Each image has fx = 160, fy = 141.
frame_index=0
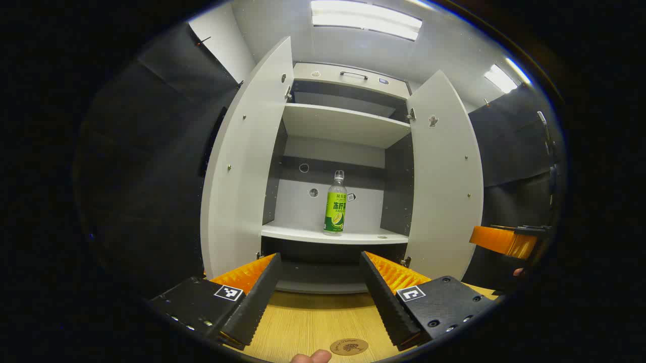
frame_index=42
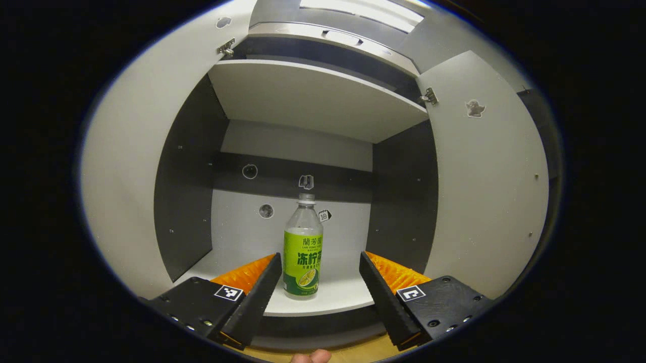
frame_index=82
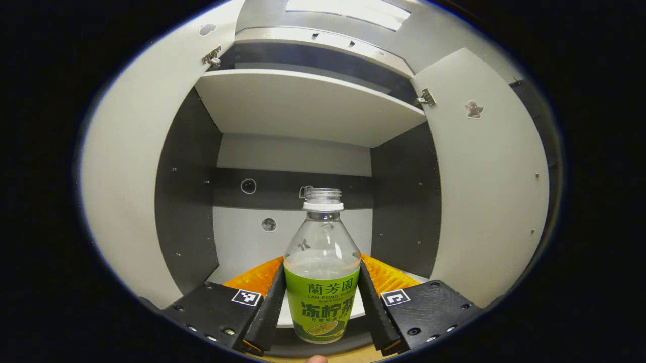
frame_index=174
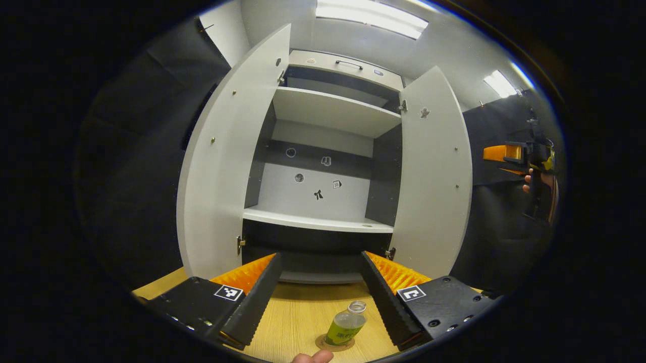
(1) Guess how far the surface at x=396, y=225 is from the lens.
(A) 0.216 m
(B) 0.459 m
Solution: (B)
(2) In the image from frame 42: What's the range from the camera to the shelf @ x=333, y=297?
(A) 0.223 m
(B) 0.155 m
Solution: (A)
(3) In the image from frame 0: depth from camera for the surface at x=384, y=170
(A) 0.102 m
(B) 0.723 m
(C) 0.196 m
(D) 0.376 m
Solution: (B)
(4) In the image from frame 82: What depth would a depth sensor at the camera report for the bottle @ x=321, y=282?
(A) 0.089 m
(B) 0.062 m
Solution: (A)
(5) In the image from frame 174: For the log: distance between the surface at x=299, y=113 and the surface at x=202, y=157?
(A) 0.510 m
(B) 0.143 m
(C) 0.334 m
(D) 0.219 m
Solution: (A)
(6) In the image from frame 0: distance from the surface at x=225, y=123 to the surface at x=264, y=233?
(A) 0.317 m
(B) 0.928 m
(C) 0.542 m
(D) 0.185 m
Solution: (A)
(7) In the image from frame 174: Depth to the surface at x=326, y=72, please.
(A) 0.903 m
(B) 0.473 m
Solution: (B)
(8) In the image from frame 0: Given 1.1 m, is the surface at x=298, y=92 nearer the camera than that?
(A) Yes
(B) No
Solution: (A)
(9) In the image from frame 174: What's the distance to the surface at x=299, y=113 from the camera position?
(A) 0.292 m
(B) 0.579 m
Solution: (B)
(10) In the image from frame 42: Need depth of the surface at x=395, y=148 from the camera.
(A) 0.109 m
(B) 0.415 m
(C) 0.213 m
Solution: (B)
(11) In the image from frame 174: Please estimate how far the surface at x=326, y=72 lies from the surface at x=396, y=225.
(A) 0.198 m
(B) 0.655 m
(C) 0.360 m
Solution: (B)
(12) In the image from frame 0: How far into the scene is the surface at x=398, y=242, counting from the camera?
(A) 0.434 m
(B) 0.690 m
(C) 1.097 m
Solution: (A)
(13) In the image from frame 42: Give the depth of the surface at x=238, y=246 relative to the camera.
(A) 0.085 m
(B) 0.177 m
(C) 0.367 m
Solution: (C)
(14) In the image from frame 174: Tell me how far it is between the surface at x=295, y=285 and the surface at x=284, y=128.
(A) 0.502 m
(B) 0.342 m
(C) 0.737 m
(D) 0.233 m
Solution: (C)
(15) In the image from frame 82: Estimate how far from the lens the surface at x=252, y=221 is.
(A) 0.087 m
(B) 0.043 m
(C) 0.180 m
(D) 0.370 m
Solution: (D)
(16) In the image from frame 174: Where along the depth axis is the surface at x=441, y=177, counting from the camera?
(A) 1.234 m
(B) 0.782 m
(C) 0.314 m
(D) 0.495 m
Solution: (C)
